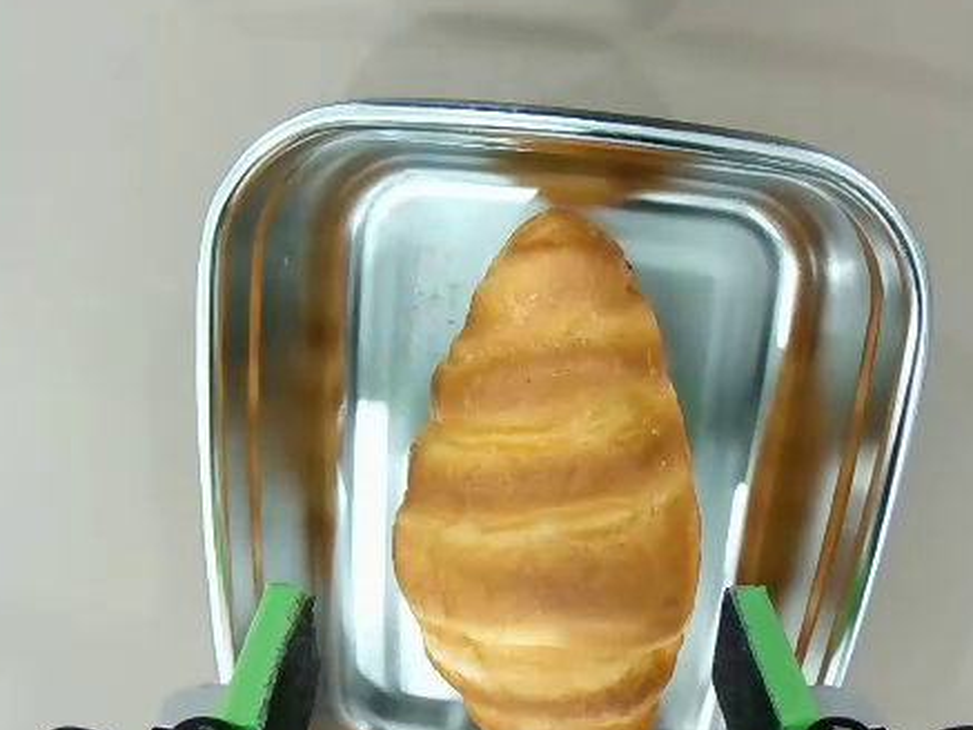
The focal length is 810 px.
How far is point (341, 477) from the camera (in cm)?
19.5
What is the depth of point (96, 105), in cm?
18.1
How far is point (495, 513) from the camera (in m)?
0.152
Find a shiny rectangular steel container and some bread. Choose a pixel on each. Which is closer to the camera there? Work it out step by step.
Shiny rectangular steel container: pixel (359, 223), depth ≈ 17.8 cm
Bread: pixel (546, 519), depth ≈ 15.0 cm
Depths: 15.0 < 17.8
Closer: bread
